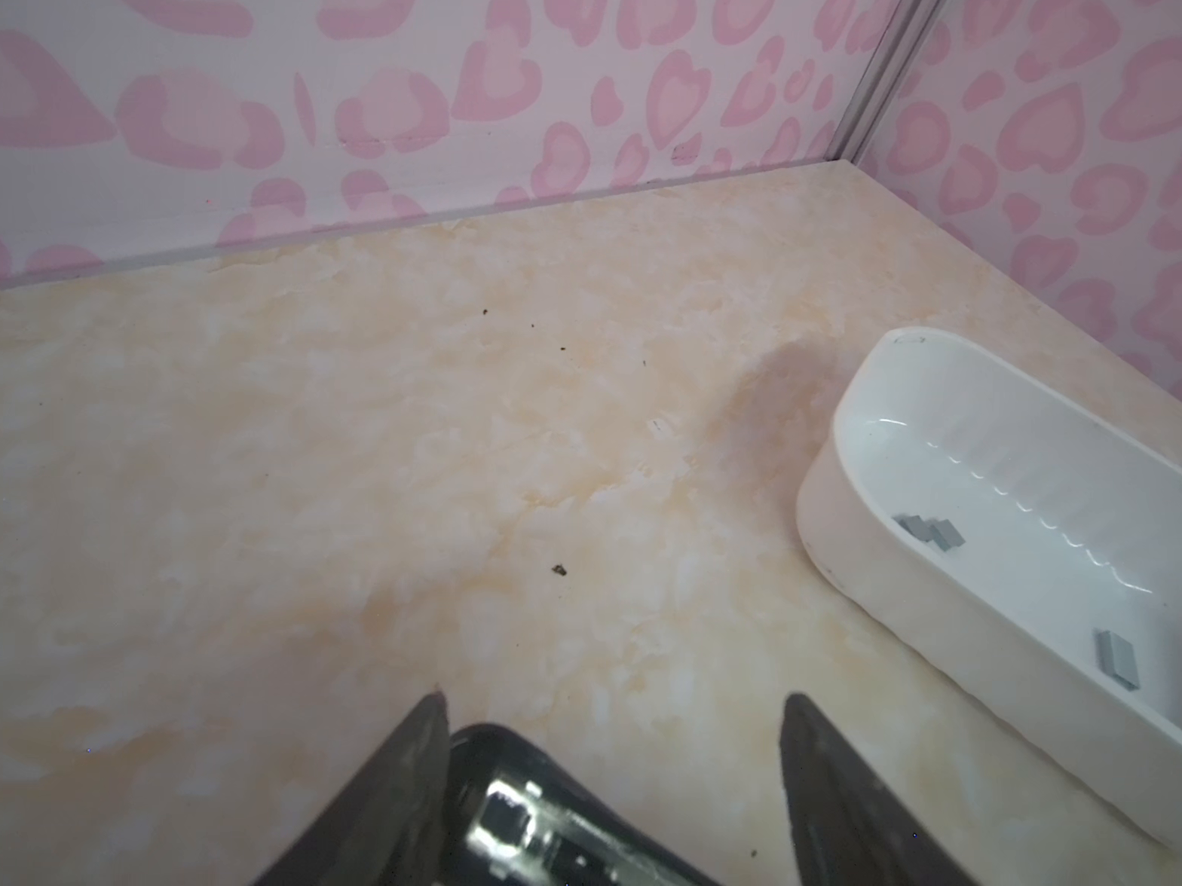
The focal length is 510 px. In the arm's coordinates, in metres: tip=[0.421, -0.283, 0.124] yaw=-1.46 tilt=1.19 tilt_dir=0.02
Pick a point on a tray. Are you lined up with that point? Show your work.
Tray: at (870, 593)
Going straight down, the gripper lands at: (539, 808)
Error right in the picture ≈ 0.145 m
Error up in the picture ≈ 0.075 m
Picture right, in the arm's axes = (cos(yaw), sin(yaw)) = (cos(-1.46), sin(-1.46)) = (0.111, -0.994)
Picture up, in the arm's axes = (-sin(yaw), cos(yaw)) = (0.994, 0.111)
Move = error right × picture right + error up × picture up = 0.145 × (0.111, -0.994) + 0.075 × (0.994, 0.111) = (0.091, -0.136) m
Goal = tip + move = (0.421, -0.283) + (0.091, -0.136) = (0.512, -0.419) m
Distance to move = √(0.091² + (-0.136)²) = 0.164 m
Lined up (within 0.02 m)? 0.164 ≥ 0.02, so no
